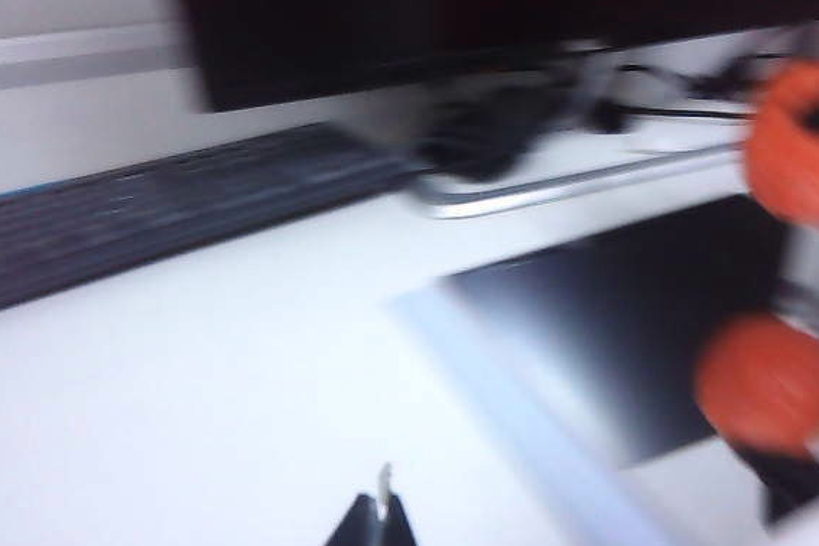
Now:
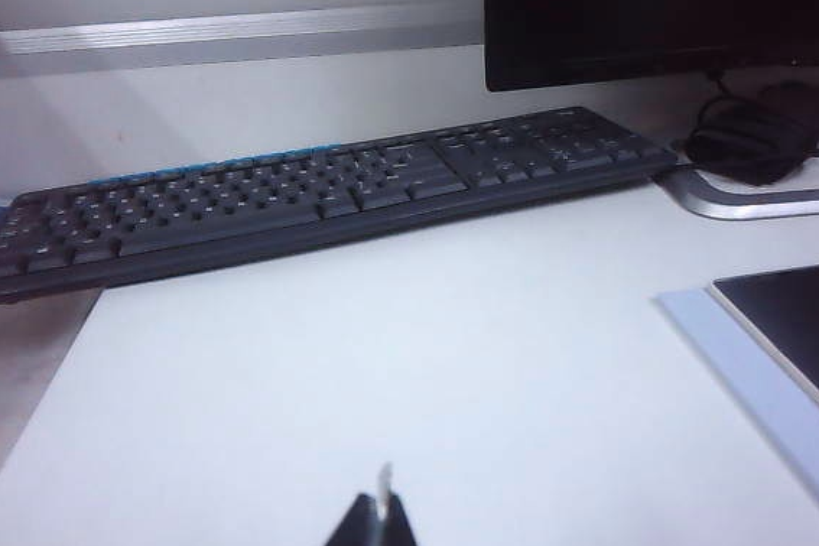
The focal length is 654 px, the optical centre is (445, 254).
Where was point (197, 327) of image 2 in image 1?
out of view
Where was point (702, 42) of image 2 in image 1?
[412, 57]
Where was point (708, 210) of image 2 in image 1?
[437, 211]
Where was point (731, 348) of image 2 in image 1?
[449, 338]
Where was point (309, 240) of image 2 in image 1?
[17, 291]
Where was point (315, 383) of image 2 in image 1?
[18, 450]
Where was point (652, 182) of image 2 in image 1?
[387, 190]
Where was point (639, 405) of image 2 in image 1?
[363, 407]
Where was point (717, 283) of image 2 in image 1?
[440, 279]
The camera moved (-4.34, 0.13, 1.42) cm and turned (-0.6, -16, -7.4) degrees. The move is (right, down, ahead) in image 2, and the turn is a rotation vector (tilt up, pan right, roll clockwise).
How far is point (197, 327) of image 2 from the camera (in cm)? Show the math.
Same point in image 1: out of view, so can't triangulate
Estimated depth ~ 33.4 cm
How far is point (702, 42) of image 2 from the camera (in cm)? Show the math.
Same point in image 1: (412, 57)
Lens distortion: small
Corrected for the turn = (412, 57) rotated by (0.6, 16, 7.4) degrees = (625, 53)
Shift in x = 625 - 702 = -77 px
Pixels from centre = 625 - 445 = 180 px
Depth = (focal length * move right - pixels from centre * move ahead) / shift = (654 * (-4.34) - 180 * 1.42) / (-77) = (-2838.36 - 255.6) / (-77) = -3093.96 / (-77) = 40.2 cm
